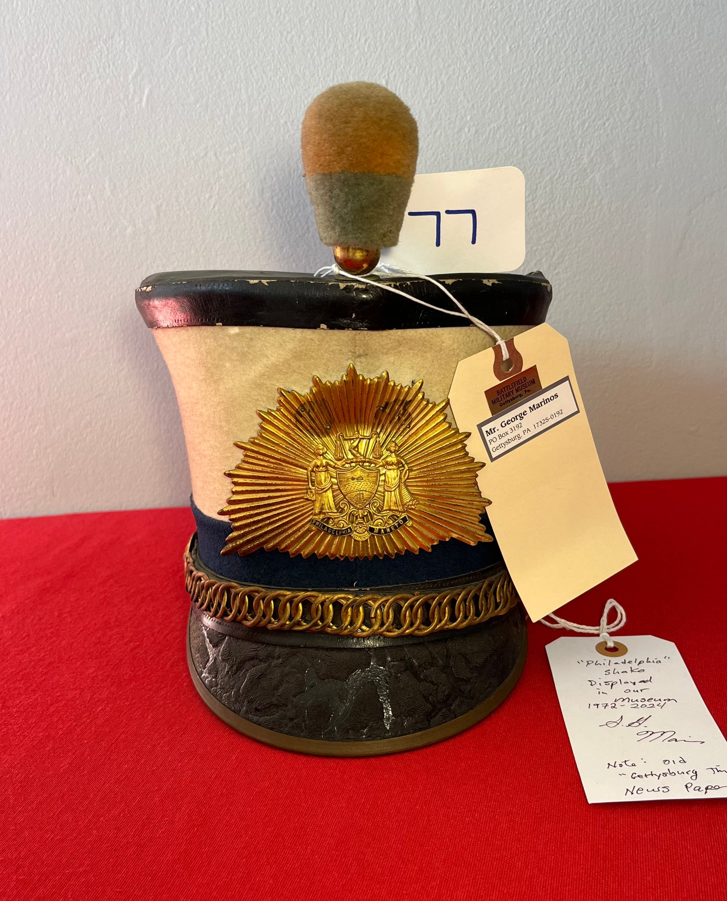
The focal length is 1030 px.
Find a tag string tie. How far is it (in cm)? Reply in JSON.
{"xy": [593, 629], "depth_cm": 49.9}
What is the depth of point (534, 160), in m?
0.659
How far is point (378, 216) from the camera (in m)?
0.427
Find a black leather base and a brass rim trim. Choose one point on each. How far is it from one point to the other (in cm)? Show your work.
Black leather base: pixel (358, 685), depth ≈ 43.5 cm
Brass rim trim: pixel (359, 746), depth ≈ 43.2 cm
Gap across the image ≈ 2.4 cm
Depth gap = 43.5 - 43.2 = 0.3 cm
Straight-line distance = sqrt(gap across the image^2 + depth gap^2) = sqrt(2.4^2 + 0.3^2) = 2.4 cm
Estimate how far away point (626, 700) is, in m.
0.461
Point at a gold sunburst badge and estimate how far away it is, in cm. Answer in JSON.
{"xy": [355, 473], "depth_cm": 42.3}
